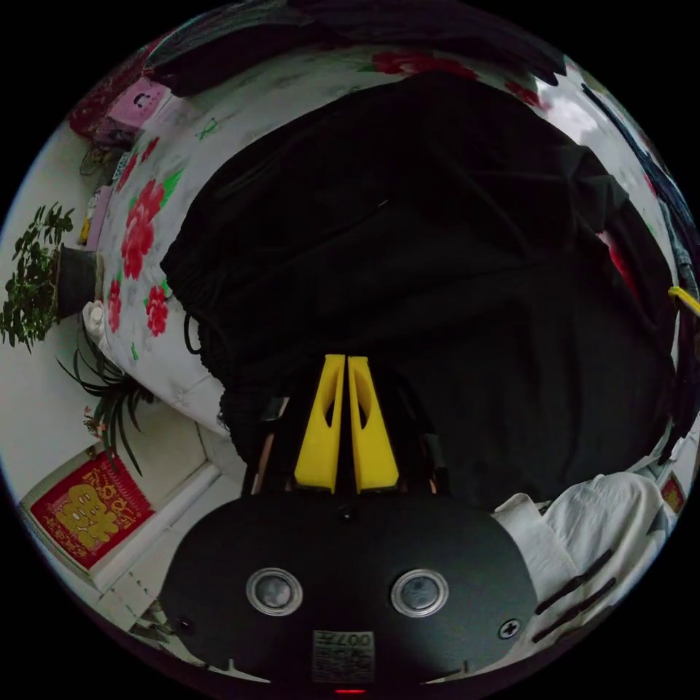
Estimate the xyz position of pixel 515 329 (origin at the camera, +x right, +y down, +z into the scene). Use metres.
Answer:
(0.129, -0.020, 0.134)

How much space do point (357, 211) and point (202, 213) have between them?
0.157 meters

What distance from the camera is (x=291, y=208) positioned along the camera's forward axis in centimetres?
14.2

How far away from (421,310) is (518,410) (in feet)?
0.420

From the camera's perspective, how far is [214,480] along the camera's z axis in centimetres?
156.7

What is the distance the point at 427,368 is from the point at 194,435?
2.173 m

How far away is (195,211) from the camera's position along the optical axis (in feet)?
0.450

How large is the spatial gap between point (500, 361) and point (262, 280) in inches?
7.94

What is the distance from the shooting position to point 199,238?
15.0 centimetres

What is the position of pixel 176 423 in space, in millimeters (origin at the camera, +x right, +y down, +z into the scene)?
(-1502, 578, 1276)

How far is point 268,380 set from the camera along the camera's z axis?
17.2 cm

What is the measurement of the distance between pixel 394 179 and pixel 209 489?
247.4 cm

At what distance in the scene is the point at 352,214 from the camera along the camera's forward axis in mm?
136

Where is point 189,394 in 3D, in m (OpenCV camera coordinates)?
(-0.234, 0.056, 0.231)

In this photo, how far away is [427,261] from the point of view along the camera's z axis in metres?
0.132

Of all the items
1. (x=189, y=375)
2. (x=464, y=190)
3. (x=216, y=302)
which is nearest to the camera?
(x=464, y=190)

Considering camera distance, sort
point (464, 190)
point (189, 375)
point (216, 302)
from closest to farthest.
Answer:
point (464, 190), point (216, 302), point (189, 375)

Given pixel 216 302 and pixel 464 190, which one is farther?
pixel 216 302

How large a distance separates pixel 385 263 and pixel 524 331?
12.5cm

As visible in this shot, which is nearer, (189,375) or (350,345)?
(350,345)

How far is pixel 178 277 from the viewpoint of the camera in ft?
0.519

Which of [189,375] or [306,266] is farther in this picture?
[189,375]

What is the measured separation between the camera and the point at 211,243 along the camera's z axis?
151mm
